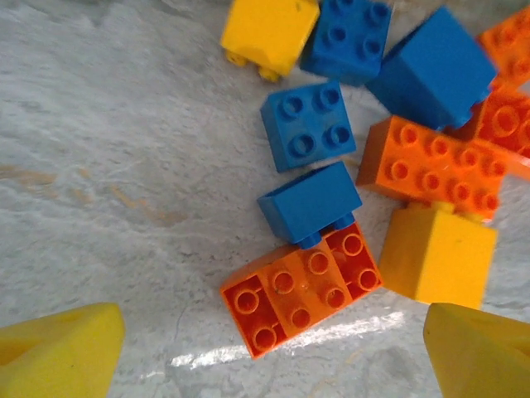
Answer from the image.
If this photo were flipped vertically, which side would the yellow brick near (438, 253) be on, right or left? right
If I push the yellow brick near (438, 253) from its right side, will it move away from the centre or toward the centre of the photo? toward the centre
